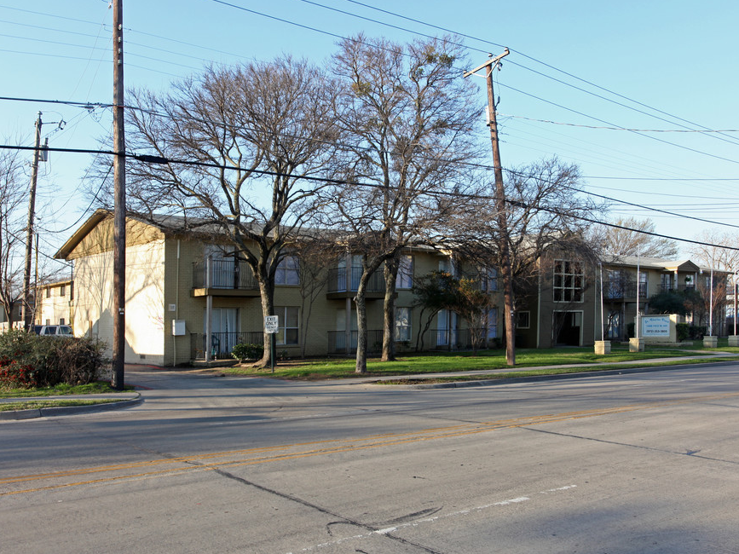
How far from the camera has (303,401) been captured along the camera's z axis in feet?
51.6

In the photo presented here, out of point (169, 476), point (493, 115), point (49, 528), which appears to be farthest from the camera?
point (493, 115)

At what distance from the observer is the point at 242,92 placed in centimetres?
2176

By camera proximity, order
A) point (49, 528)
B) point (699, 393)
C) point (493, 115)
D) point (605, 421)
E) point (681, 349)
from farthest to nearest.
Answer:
point (681, 349) > point (493, 115) > point (699, 393) > point (605, 421) > point (49, 528)

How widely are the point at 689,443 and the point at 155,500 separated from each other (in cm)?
758

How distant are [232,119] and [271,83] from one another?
5.74 feet

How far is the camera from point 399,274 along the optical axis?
33.8 meters

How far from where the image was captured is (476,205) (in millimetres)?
20366

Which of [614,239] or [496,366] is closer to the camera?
[496,366]

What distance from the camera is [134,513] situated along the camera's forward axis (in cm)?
621

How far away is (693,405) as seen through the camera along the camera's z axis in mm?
14245

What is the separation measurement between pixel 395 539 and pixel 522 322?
37209mm

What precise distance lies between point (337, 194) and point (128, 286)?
13.4m

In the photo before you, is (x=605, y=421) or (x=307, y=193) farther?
(x=307, y=193)

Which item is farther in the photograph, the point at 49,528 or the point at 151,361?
the point at 151,361

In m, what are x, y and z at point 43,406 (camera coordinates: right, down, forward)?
(-6.76, 2.69, 13.86)

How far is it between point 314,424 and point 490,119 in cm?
1536

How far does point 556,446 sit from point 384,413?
4.38 meters

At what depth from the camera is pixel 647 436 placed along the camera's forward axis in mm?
10382

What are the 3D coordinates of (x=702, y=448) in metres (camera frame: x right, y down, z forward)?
(4.75, 2.45, 9.43)

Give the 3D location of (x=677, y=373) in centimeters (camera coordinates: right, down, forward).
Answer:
(1112, 349, 2390)

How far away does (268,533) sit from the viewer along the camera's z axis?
5.59 m

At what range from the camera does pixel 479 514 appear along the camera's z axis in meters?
6.18
